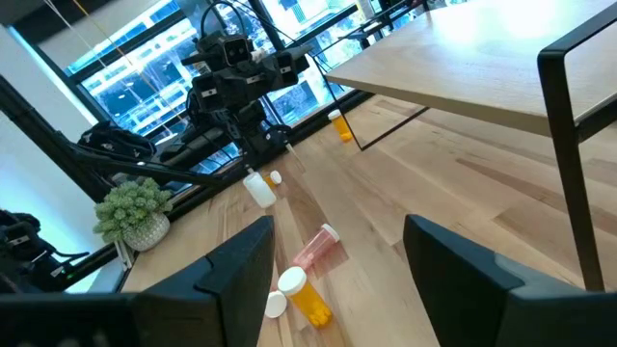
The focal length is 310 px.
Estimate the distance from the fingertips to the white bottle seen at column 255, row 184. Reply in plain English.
The distance from the fingertips to the white bottle seen at column 255, row 184 is 446 millimeters.
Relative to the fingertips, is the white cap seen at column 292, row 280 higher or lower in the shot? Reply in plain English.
In the shot, the white cap seen at column 292, row 280 appears lower than the fingertips.
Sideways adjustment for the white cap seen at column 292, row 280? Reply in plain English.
Seen from the wrist camera, the white cap seen at column 292, row 280 is offset from the fingertips by 31 millimeters left.
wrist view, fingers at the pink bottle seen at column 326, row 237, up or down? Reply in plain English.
Seen from the hand camera, aiming at the pink bottle seen at column 326, row 237 calls for a shift down.
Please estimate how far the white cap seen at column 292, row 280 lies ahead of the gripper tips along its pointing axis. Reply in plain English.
The axial distance from the jaws to the white cap seen at column 292, row 280 is 128 millimeters.
